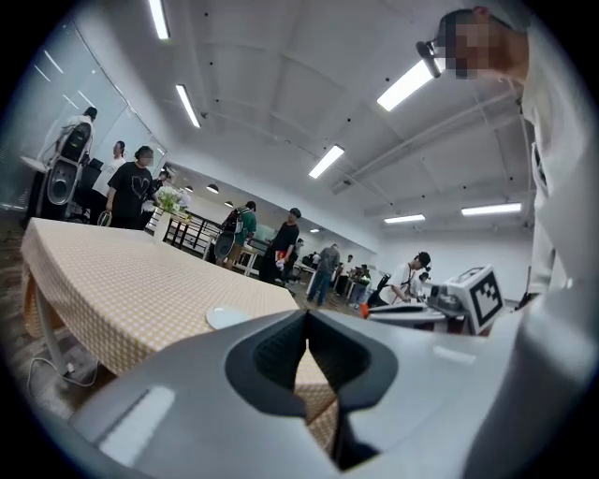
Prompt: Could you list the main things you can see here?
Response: I can see a table with a checkered cloth, a pale plate, some flowers, several people, ceiling lights and a dark-jawed gripper.

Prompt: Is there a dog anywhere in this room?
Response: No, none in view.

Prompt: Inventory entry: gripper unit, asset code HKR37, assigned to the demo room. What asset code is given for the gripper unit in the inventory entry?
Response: The asset code given is HKR37.

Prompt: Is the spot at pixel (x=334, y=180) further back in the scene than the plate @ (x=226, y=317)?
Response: yes

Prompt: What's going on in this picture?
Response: It's a wide fisheye view from a gripper beside a cloth-covered table, with people standing and working around a bright room with long ceiling lights.

